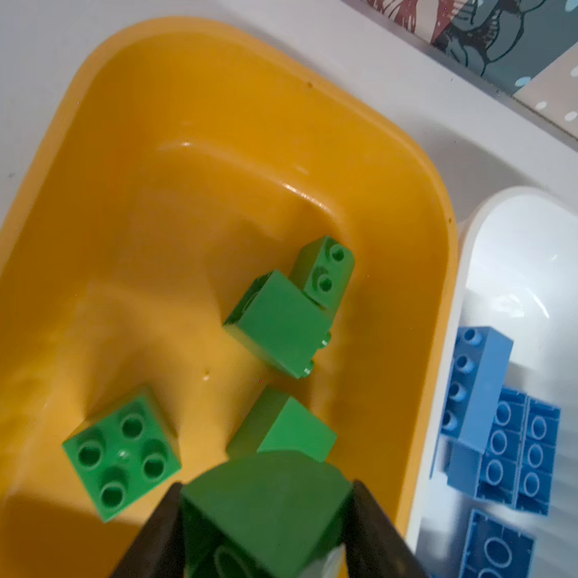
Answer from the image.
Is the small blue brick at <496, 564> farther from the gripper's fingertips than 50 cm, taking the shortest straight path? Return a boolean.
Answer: false
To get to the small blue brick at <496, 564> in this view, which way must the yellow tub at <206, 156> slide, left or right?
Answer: right
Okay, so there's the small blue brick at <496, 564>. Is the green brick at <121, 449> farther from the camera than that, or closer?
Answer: closer
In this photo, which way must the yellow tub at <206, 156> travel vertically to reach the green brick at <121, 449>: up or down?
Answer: down
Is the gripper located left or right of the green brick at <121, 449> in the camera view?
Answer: right
